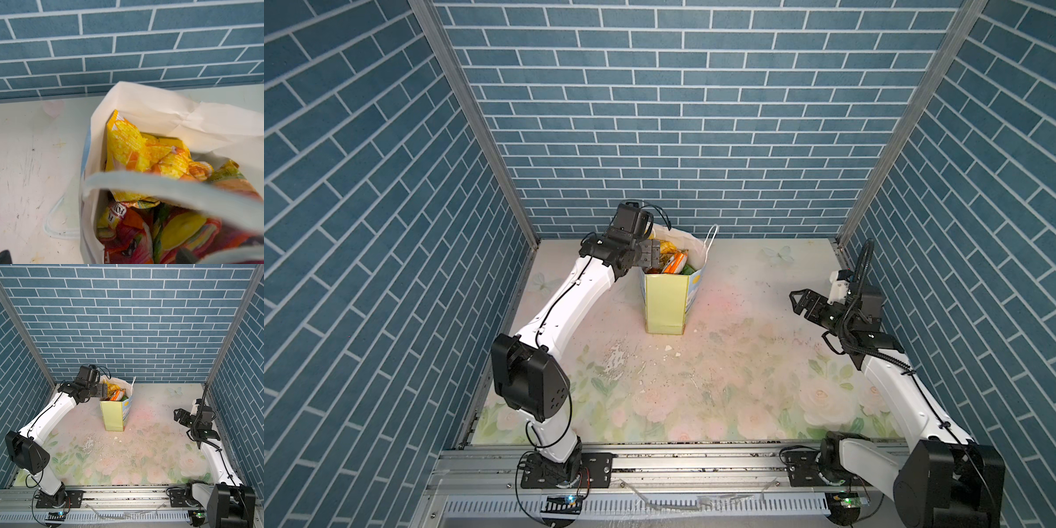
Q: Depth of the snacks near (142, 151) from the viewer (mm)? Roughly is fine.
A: 169
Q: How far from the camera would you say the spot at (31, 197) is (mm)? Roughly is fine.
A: 317
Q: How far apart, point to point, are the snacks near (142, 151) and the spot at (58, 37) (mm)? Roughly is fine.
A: 286
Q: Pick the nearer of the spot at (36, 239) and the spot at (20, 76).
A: spot at (36, 239)
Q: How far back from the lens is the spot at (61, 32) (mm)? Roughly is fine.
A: 326
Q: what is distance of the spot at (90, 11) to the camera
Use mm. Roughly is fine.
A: 312
